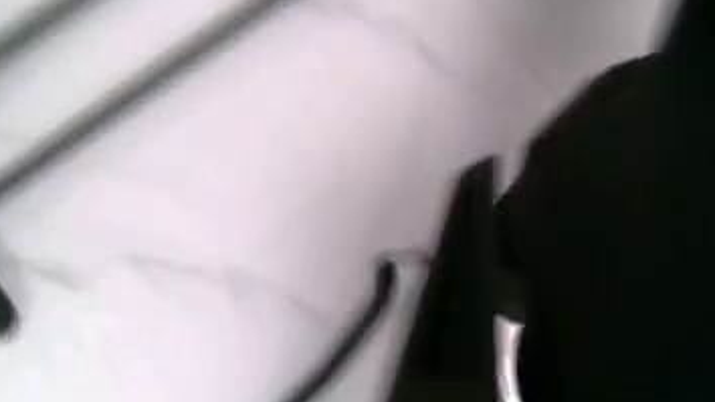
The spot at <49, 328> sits 0.771 m from the camera.
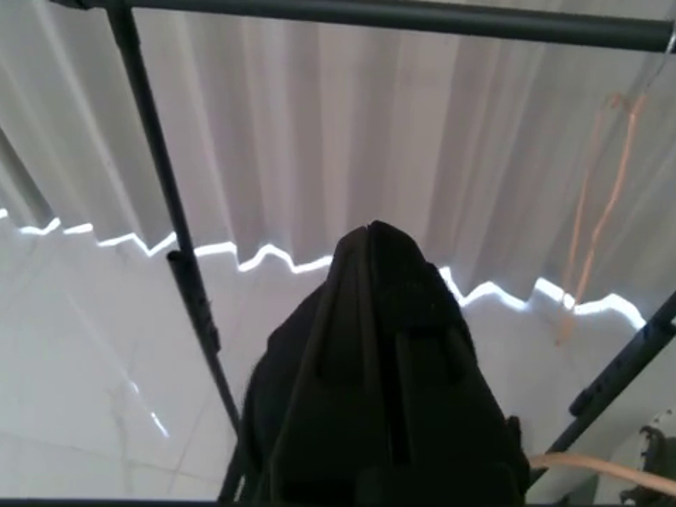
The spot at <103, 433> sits 1.236 m from the camera.
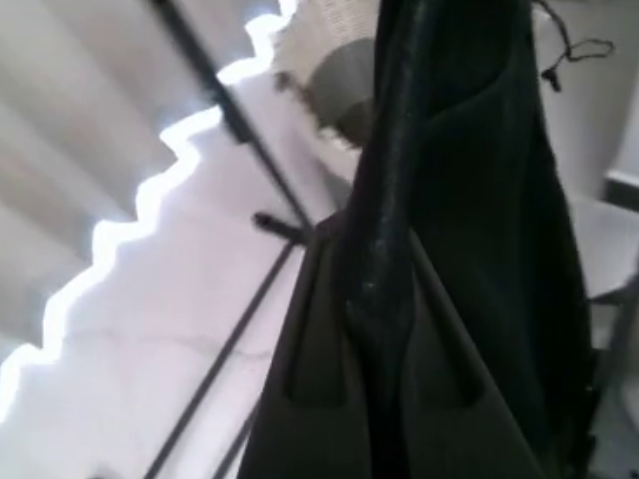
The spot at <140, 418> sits 1.281 m from the camera.
